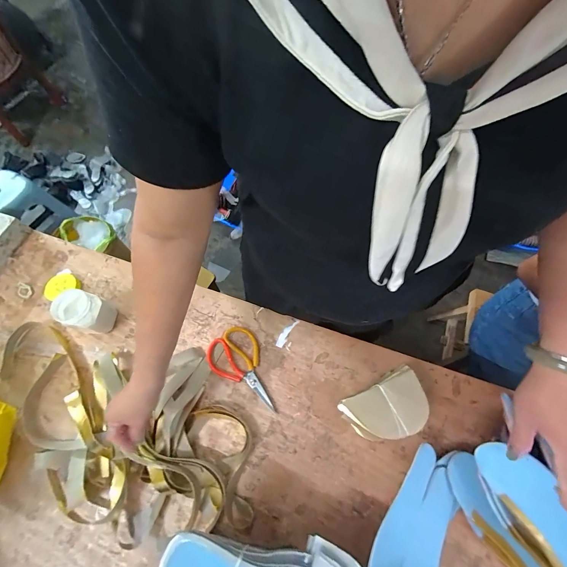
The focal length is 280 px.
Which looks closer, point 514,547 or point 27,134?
point 514,547

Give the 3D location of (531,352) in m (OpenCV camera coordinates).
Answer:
(0.312, 0.087, 0.353)

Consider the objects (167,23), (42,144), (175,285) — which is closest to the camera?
(167,23)

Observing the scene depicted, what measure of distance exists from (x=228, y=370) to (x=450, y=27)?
1.934ft

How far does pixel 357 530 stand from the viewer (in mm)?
473

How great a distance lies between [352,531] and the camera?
18.59 inches

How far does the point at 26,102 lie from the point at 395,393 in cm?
289.6

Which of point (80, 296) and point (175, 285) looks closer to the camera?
point (175, 285)

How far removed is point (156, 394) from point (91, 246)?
1057 millimetres

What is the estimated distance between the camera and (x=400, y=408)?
1.570 ft

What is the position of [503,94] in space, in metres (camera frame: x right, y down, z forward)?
(0.106, -0.091, 0.135)

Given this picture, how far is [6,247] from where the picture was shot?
70.2 centimetres

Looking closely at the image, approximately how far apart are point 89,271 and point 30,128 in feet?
6.696

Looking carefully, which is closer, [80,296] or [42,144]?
[80,296]

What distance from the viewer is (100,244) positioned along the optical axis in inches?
47.83

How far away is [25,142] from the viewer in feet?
6.086

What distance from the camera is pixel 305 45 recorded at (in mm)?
137

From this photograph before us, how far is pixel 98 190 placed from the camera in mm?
1652

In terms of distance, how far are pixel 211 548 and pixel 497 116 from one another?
511 mm

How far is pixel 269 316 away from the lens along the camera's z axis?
63.2cm

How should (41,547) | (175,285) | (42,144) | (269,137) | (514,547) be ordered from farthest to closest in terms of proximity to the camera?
(42,144) → (41,547) → (514,547) → (175,285) → (269,137)

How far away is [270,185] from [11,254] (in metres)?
0.801

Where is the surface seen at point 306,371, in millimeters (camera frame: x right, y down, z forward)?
(48, 184, 584)
